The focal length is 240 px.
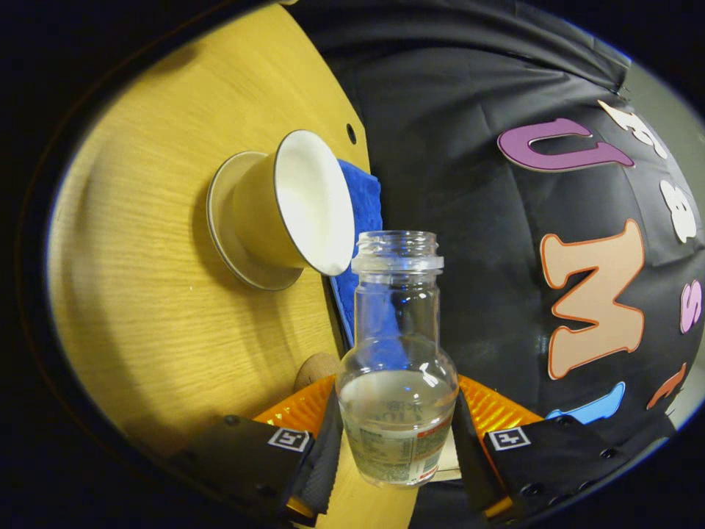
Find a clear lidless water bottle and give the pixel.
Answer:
(397, 382)

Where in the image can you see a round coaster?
(315,367)

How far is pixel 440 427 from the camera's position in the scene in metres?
0.077

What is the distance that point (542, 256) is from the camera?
0.337 meters

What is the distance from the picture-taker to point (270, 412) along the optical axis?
8.6 centimetres

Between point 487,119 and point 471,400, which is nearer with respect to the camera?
point 471,400

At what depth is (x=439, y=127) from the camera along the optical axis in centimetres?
44.8

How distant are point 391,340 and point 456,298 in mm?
368

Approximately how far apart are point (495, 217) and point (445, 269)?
160 mm

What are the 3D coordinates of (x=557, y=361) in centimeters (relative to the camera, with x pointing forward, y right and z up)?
(29.2, 38.9, -22.0)

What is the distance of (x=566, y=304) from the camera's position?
11.86 inches

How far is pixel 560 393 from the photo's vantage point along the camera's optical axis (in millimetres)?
270

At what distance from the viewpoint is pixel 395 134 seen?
0.497 metres

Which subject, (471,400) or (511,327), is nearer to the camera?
(471,400)

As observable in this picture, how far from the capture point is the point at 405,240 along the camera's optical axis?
9.3cm

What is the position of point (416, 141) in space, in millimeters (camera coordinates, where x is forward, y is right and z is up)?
(472, 136, 333)

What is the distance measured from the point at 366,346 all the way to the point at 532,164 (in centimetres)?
52.7

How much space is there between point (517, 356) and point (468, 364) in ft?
0.334

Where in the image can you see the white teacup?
(300, 202)

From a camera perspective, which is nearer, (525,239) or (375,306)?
(375,306)
